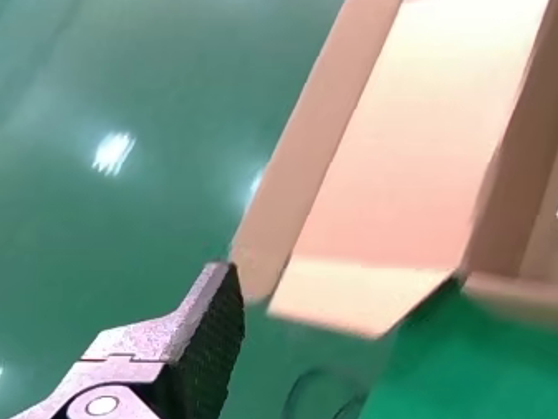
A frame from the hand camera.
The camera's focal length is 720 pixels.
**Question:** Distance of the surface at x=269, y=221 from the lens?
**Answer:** 493mm

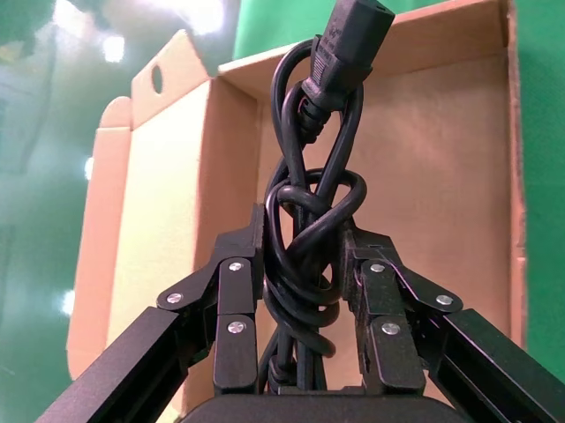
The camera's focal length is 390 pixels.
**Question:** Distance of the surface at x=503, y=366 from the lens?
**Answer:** 86mm

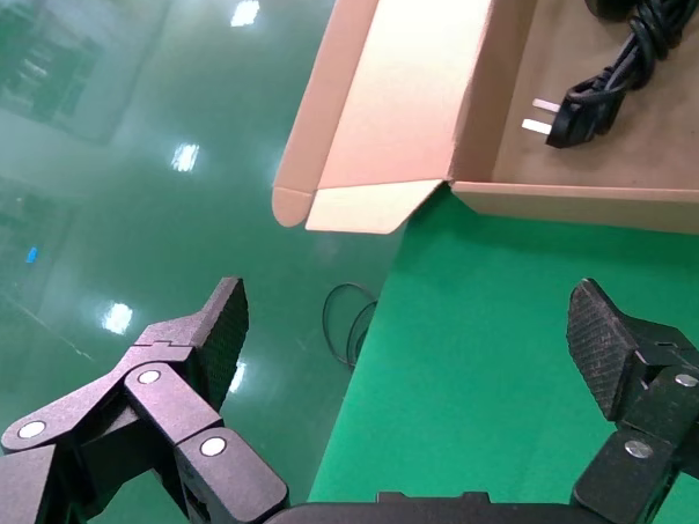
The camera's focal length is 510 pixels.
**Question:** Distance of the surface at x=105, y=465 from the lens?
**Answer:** 101mm

